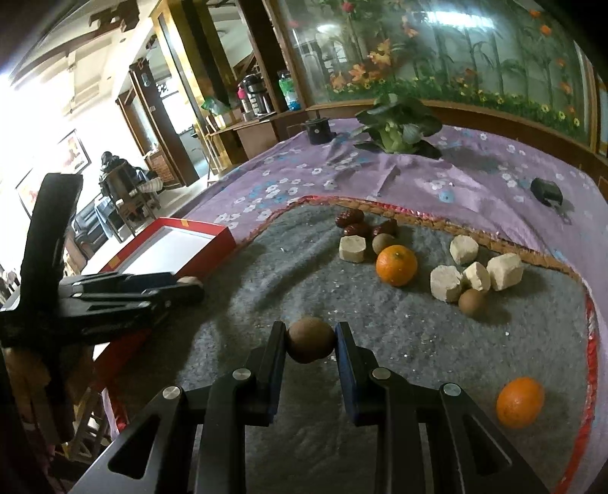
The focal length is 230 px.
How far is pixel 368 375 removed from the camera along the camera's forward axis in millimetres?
73

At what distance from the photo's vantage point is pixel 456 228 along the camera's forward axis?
0.661ft

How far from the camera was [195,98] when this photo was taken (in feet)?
5.208

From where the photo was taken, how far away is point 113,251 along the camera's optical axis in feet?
8.534

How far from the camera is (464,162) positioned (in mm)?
311

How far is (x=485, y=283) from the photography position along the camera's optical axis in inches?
5.72

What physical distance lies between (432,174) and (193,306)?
368mm

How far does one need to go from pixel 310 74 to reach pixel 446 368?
1.674 m

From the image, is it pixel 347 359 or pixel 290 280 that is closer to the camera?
pixel 347 359

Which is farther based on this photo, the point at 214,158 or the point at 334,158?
the point at 214,158

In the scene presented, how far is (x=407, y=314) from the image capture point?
6.52 inches

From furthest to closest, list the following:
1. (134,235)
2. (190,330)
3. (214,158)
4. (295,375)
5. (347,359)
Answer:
(134,235) > (214,158) > (190,330) > (295,375) > (347,359)

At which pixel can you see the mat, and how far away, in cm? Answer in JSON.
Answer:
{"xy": [266, 274], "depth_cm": 23.5}

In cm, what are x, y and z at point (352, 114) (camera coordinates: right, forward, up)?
(27.8, 115.9, 93.2)

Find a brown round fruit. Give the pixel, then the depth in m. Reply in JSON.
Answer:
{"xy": [310, 340], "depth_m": 0.103}

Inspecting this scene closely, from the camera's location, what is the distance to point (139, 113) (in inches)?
110.53

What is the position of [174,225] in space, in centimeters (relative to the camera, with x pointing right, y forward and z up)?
(-24.9, 38.6, 8.4)

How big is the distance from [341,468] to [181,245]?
0.357m

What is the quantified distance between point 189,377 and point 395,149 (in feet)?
1.434
